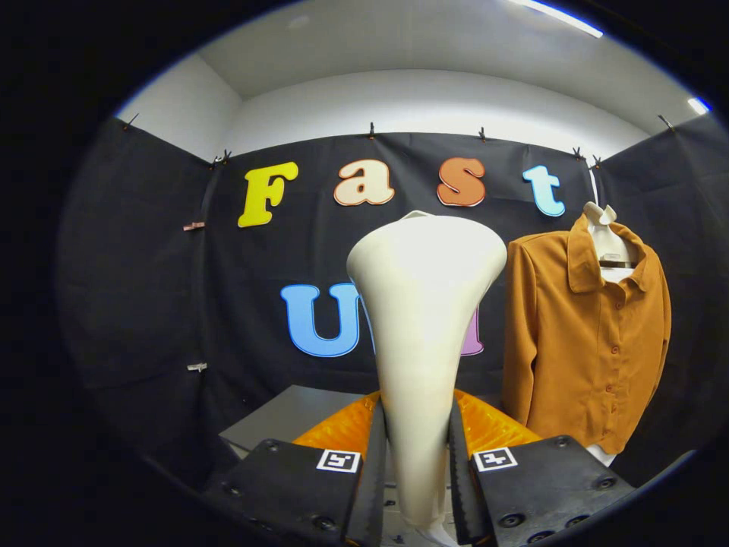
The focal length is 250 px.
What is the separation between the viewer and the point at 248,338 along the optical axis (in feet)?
3.223

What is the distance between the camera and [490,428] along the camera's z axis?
77 millimetres

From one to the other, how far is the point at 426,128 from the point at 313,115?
24.26 inches

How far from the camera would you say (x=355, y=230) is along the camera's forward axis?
3.145ft

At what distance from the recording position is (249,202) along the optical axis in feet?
3.314

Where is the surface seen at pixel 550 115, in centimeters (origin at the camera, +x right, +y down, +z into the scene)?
(104.9, -118.4, 89.5)

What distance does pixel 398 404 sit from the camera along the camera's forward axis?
0.103 meters

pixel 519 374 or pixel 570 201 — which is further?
pixel 570 201

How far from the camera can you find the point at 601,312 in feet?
0.929

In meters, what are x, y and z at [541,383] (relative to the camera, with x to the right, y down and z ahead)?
(0.279, 0.210, 0.293)

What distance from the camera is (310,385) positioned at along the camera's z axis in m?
0.940

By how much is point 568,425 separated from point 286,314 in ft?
3.261

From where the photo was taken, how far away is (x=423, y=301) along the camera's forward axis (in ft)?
0.368

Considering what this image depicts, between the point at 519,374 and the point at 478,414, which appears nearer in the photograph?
the point at 478,414

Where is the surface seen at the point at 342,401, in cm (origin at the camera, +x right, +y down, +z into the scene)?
(-6.8, 34.5, 52.2)

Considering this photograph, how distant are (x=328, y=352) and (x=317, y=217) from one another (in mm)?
611

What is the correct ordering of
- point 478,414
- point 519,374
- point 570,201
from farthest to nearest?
1. point 570,201
2. point 519,374
3. point 478,414

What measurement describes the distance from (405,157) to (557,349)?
0.992m

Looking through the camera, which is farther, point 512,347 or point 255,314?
point 255,314

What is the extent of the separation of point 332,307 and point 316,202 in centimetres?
48.8

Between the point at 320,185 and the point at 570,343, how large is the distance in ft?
3.404

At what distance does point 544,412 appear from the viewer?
27.3cm

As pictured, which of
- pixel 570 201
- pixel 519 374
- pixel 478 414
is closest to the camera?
pixel 478 414
